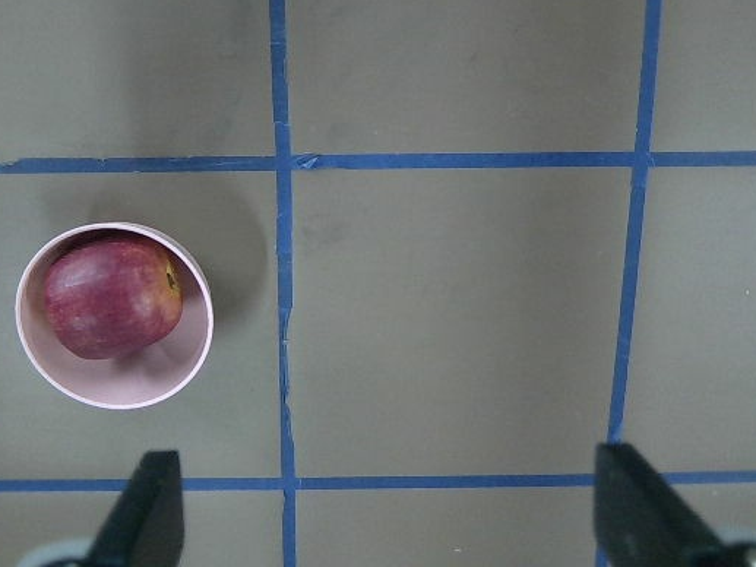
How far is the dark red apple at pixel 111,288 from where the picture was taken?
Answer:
Relative to the camera, the dark red apple at pixel 111,288 sits at a depth of 39.5 centimetres.
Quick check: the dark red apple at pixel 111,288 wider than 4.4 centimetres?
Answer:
yes
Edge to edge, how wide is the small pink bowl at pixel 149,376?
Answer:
The small pink bowl at pixel 149,376 is approximately 11.7 centimetres in width.
